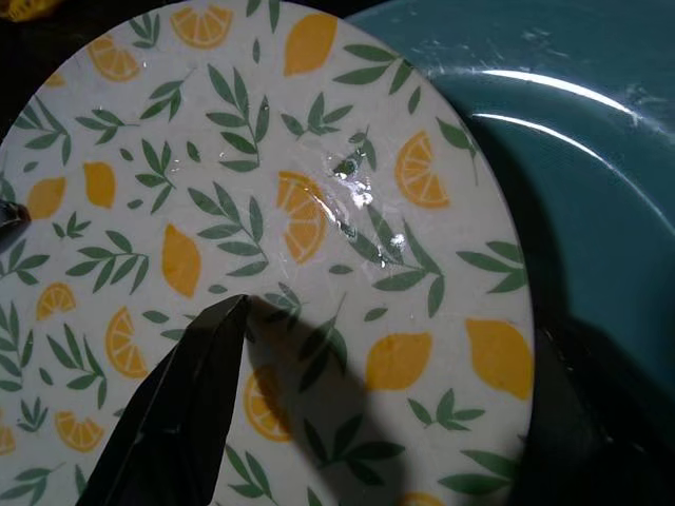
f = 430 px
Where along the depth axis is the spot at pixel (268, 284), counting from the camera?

11.3 centimetres

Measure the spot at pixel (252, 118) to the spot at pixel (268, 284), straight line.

4.6 centimetres

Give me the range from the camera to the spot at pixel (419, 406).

9.4 centimetres

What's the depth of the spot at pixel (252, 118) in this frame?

11.7 centimetres

